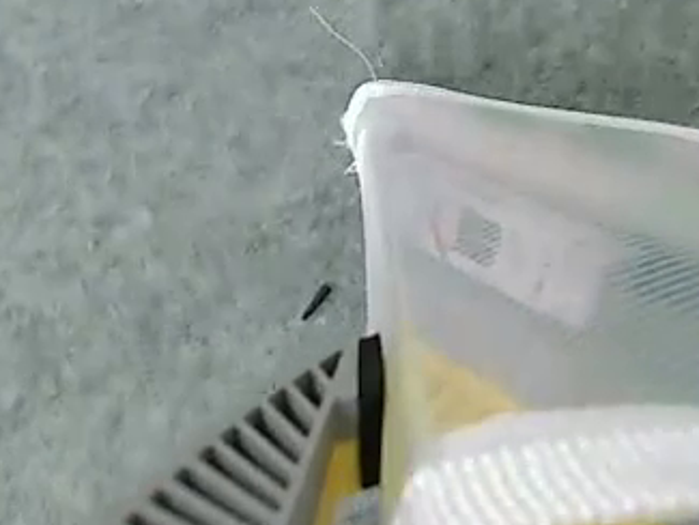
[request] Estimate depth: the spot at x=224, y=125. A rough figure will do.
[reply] 0.30 m.
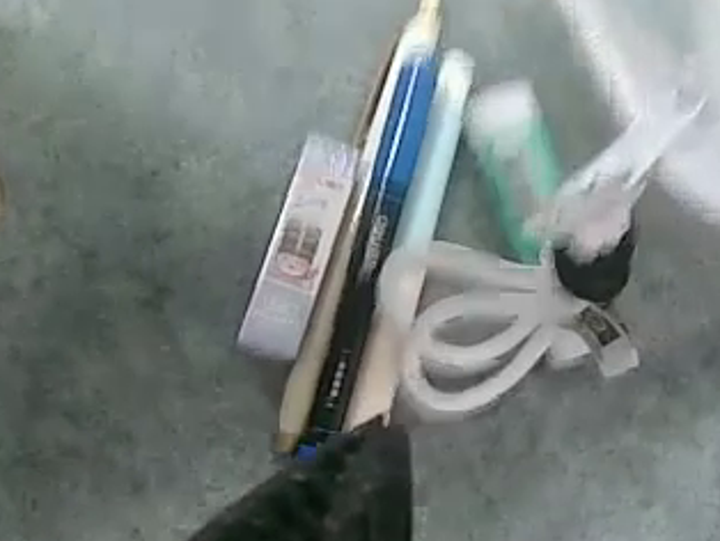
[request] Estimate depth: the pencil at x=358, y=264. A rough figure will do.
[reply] 0.28 m.
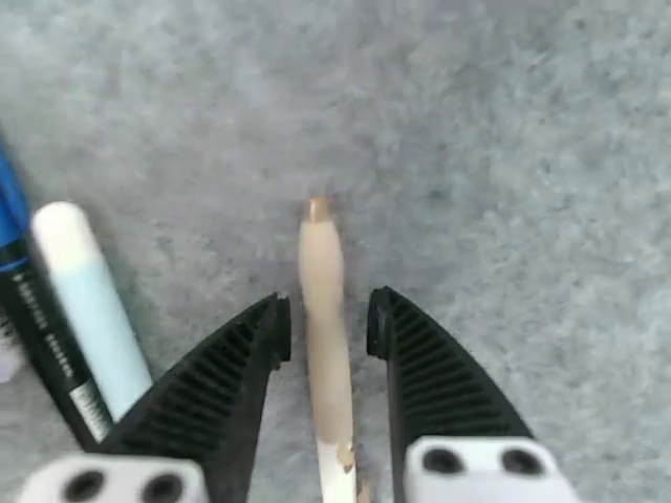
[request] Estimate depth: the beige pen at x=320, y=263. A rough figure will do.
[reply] 0.12 m.
